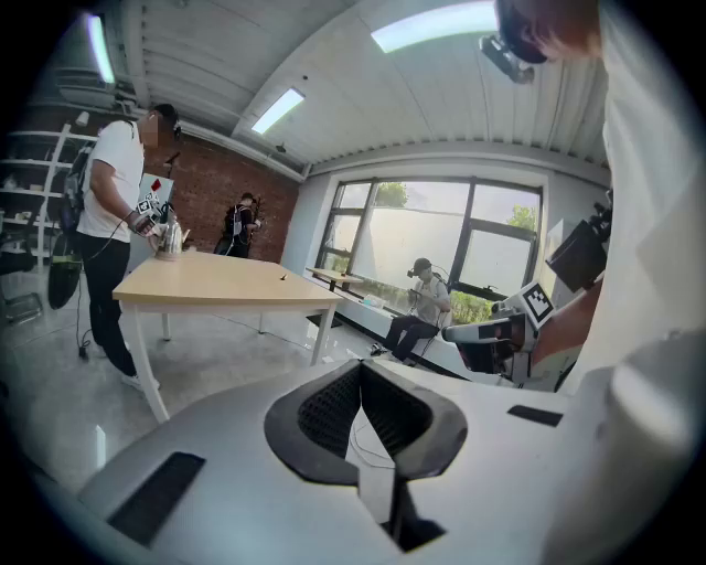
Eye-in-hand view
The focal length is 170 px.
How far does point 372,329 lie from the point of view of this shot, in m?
2.271
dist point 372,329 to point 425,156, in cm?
259.8
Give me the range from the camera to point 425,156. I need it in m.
1.934
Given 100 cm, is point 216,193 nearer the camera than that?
No
